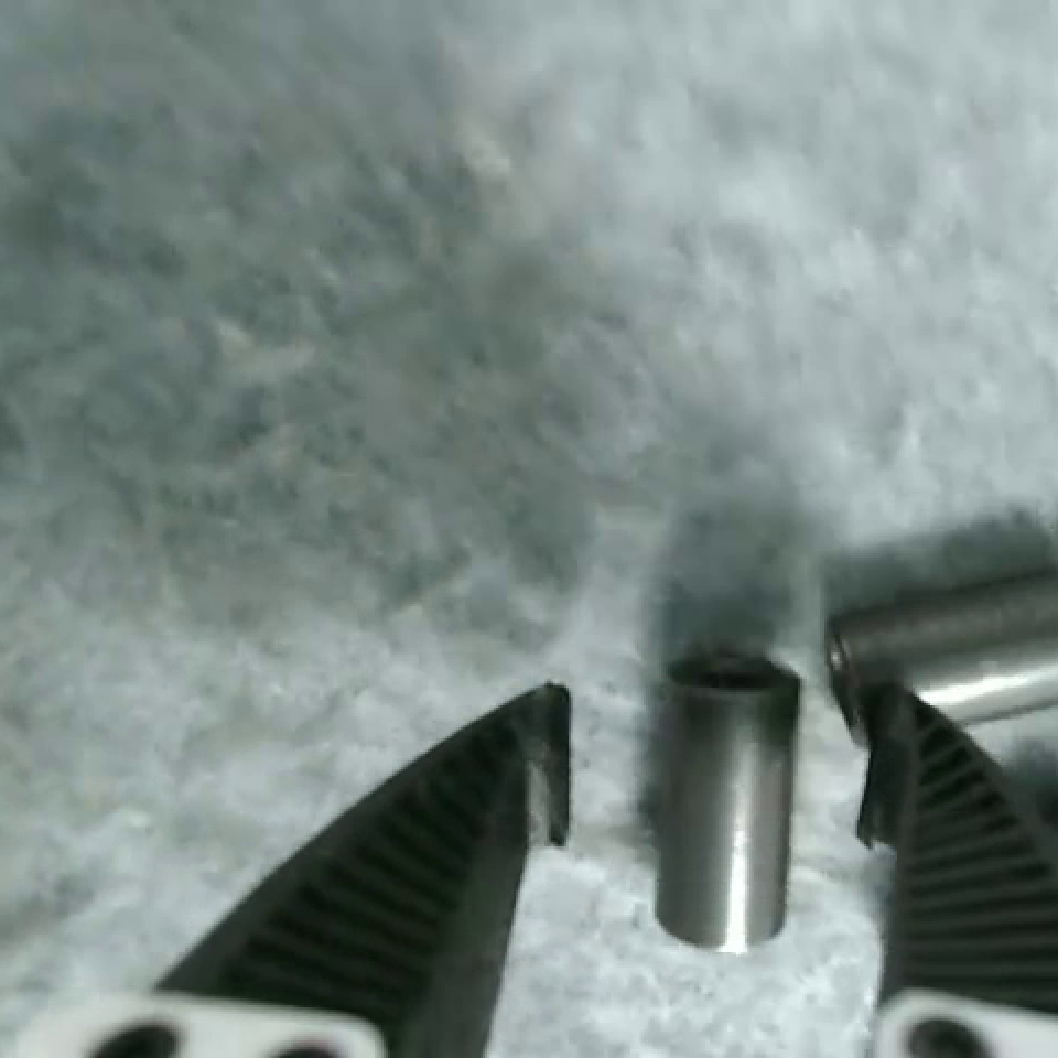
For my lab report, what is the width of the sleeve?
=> 1.5 cm
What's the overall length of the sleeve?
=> 3.2 cm
